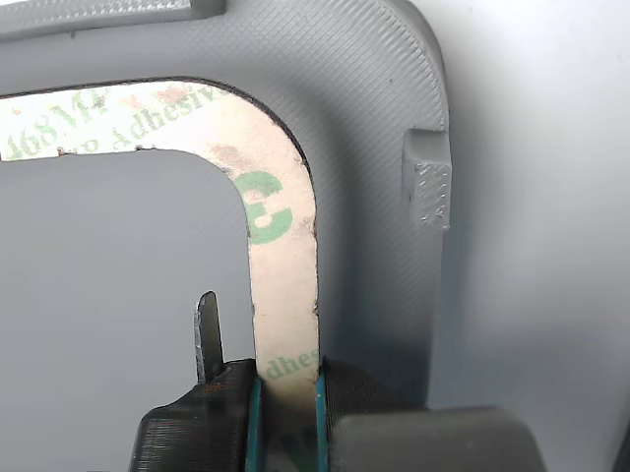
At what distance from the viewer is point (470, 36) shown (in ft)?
0.547

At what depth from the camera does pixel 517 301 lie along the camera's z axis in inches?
7.78

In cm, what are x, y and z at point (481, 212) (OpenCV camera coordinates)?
(4.4, -1.1, 18.7)

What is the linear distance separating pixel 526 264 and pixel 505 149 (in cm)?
3.6

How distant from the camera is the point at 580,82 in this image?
16.7 centimetres

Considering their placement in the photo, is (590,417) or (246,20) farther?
(590,417)

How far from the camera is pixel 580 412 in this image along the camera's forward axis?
8.34 inches

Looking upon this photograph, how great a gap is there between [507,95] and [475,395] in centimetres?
9.9

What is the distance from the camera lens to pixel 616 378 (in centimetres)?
20.4

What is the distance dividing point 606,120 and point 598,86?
0.033 feet

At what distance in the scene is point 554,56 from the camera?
0.165m

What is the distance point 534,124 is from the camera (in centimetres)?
17.4

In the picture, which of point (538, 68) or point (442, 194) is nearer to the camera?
point (442, 194)

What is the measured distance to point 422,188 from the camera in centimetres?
11.4

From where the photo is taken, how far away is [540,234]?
0.187 metres

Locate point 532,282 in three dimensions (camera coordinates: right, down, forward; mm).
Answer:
(61, 9, 194)

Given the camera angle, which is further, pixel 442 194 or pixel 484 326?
pixel 484 326

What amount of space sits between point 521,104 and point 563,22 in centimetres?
2.7

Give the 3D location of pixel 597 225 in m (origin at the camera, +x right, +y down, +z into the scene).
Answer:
(0.079, -0.008, 0.183)

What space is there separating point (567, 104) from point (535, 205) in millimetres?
31

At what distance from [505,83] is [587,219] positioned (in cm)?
4.7
